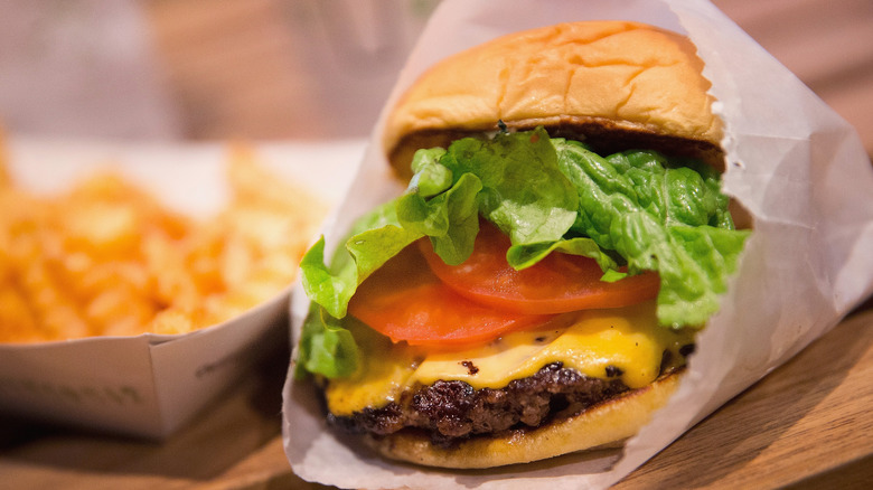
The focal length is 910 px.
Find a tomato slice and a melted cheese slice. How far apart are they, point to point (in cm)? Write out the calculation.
Tomato slice: pixel (535, 281), depth ≈ 24.5 cm
Melted cheese slice: pixel (514, 356), depth ≈ 24.3 cm
Offset in the image plane ≈ 2.1 cm
Depth offset = 24.5 - 24.3 = 0.2 cm
Straight-line distance = √(offset in the image plane² + depth offset²) = √(2.1² + 0.2²) = 2.1 cm
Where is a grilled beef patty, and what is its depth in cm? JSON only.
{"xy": [485, 405], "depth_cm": 24.2}
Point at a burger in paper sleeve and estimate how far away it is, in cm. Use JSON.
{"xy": [529, 253], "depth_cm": 24.1}
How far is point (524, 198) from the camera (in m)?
0.25
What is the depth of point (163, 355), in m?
0.28
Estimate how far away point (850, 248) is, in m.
0.27
